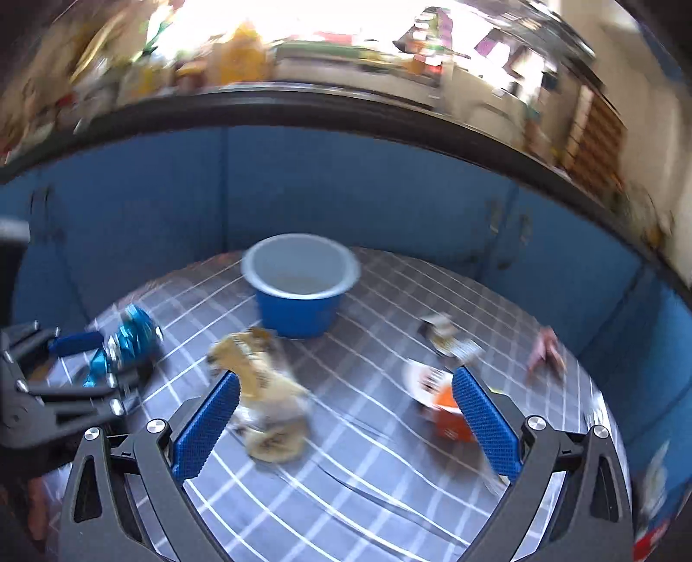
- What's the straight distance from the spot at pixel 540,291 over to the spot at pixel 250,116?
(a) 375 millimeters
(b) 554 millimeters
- (b)
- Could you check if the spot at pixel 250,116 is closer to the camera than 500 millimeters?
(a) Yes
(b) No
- (a)
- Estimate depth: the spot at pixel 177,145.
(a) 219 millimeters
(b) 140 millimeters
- (a)
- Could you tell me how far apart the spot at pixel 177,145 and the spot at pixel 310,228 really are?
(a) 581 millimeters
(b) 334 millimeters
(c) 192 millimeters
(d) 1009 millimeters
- (c)
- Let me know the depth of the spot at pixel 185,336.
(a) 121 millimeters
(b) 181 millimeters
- (b)
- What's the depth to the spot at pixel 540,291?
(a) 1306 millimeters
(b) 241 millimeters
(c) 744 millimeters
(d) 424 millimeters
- (d)
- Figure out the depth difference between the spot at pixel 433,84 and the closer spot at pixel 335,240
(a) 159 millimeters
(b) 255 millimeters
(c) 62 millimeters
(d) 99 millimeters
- (b)
